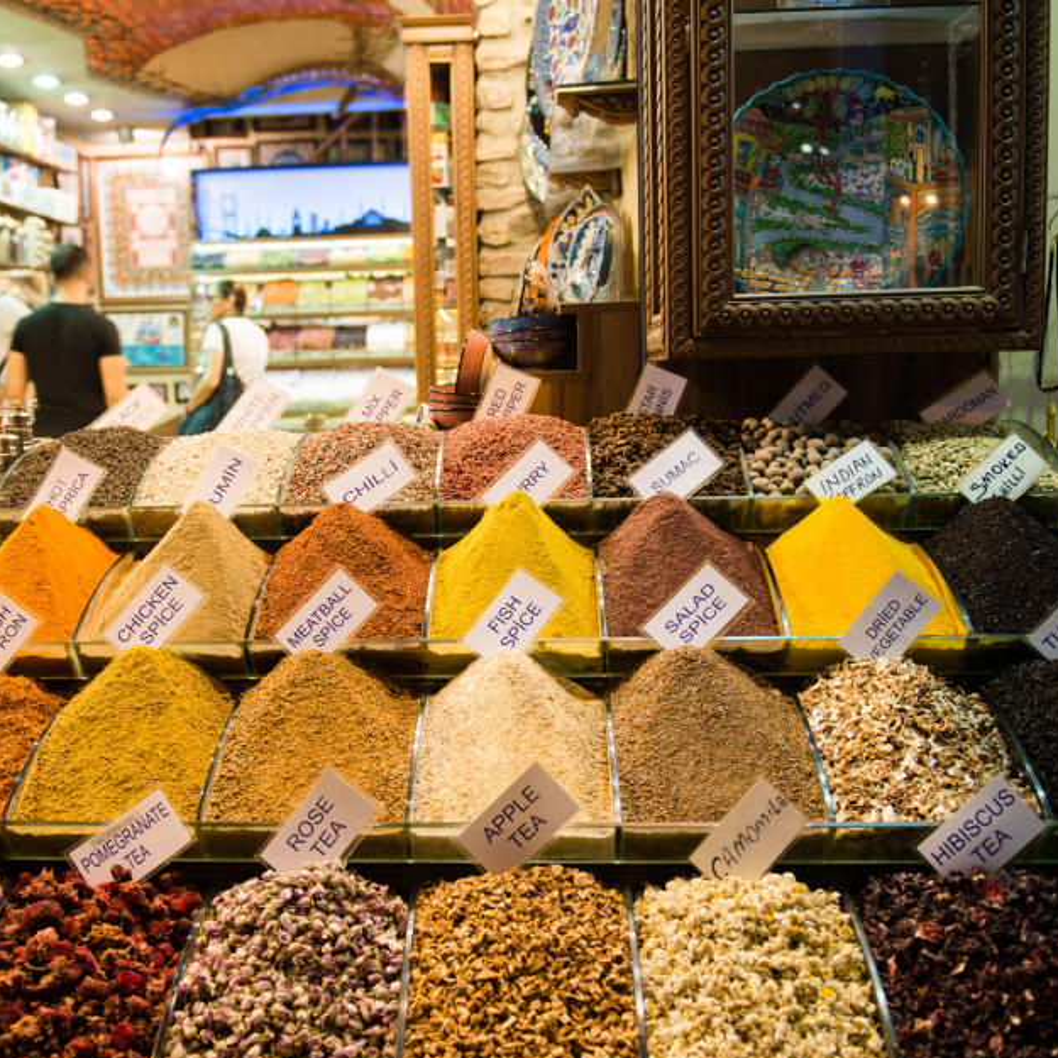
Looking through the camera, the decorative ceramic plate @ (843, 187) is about 1.99 m away.
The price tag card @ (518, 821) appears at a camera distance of 1.53 m.
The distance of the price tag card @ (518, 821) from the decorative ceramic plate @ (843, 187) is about 1.02 m.
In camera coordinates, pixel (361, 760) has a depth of 1.62 m.
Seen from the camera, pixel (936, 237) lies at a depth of 1.95 m.
